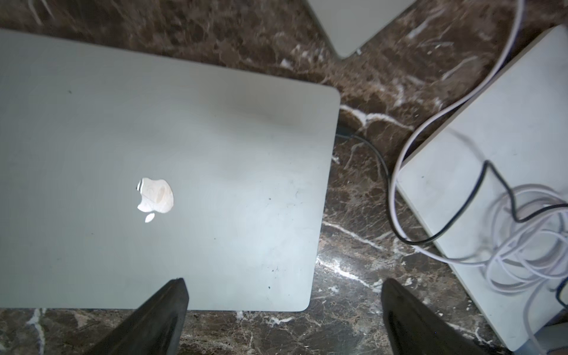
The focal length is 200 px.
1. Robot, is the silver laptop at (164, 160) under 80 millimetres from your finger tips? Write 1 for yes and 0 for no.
0
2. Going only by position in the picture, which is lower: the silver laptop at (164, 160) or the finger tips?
the finger tips
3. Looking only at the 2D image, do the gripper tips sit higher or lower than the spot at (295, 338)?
higher
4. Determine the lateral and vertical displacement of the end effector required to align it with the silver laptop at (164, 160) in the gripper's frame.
97 millimetres to the left, 24 millimetres up
